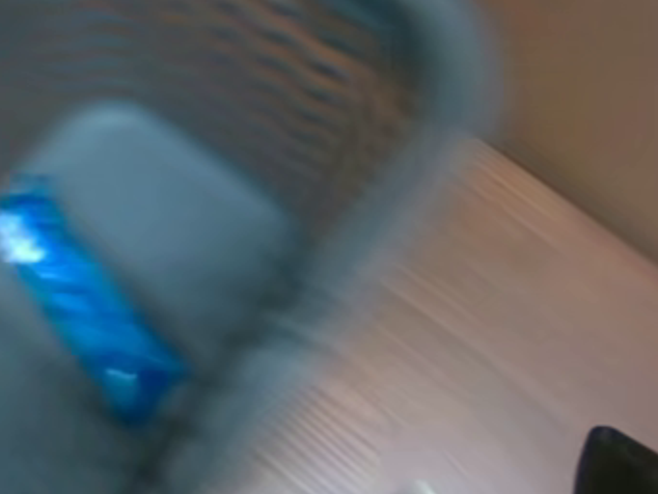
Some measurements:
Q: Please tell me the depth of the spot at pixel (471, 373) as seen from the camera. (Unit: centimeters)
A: 51.9 cm
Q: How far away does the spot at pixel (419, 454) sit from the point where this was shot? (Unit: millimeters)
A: 490 mm
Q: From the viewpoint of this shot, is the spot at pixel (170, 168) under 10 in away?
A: nope
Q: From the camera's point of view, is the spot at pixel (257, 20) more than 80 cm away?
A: nope
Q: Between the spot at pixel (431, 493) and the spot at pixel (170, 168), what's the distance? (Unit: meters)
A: 0.325 m
